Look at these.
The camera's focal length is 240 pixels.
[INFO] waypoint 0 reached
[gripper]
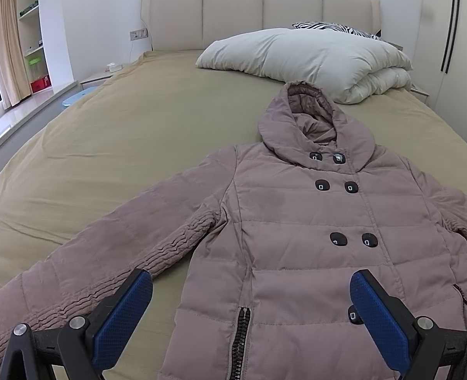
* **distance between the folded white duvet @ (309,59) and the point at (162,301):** 0.782m.
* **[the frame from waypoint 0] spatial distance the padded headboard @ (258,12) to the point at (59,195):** 1.690m.
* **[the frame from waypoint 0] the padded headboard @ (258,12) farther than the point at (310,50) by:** 0.699m.
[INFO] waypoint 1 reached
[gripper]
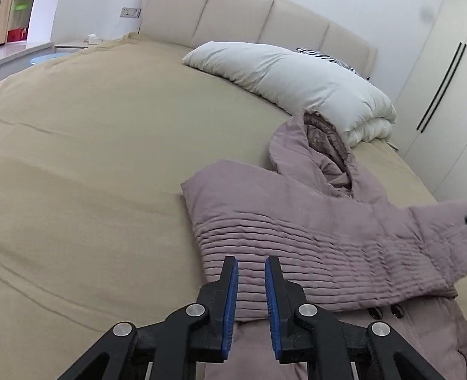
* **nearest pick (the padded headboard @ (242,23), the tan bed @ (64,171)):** The tan bed.
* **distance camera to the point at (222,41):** 1.419m.
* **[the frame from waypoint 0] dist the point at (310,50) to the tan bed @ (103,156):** 0.698m.
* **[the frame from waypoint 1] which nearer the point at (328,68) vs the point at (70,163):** The point at (70,163).
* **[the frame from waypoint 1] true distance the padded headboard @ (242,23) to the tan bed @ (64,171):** 1.575m.
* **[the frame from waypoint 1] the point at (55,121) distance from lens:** 0.334m.
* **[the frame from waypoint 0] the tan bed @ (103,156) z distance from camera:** 0.505m.
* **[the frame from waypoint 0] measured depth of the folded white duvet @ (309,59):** 0.681m.
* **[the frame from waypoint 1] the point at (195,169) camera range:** 0.352m.
